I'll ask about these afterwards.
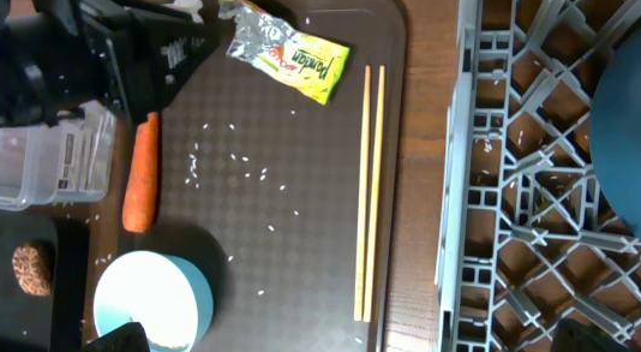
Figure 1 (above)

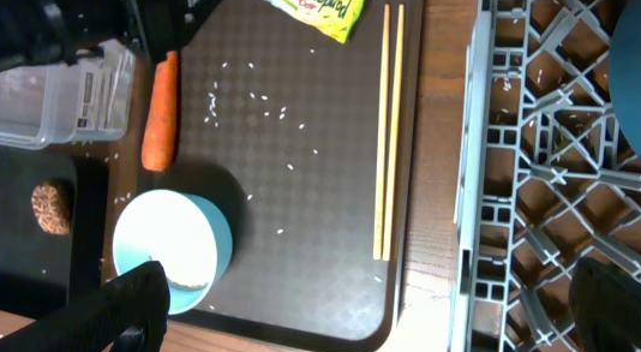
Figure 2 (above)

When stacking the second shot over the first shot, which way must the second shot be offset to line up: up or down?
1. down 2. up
1
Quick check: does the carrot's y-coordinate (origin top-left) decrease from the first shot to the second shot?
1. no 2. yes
2
